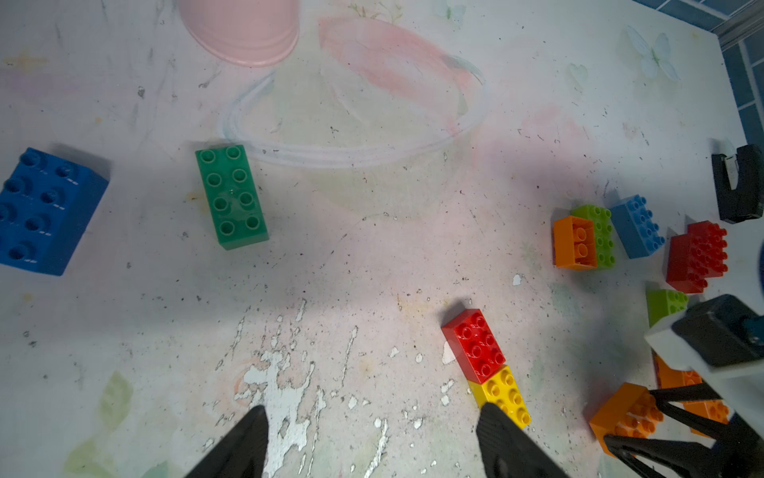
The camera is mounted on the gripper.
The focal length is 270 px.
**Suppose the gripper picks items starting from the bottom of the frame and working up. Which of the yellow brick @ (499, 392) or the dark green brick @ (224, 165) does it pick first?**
the yellow brick

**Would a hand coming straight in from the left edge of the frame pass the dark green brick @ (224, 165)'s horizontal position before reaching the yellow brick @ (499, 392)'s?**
yes

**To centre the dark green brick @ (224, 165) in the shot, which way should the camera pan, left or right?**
left

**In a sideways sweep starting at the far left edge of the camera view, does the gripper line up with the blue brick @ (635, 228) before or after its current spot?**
after

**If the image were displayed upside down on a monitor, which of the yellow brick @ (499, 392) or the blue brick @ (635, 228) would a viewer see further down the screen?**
the blue brick

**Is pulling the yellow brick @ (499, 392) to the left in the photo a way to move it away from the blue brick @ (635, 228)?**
yes

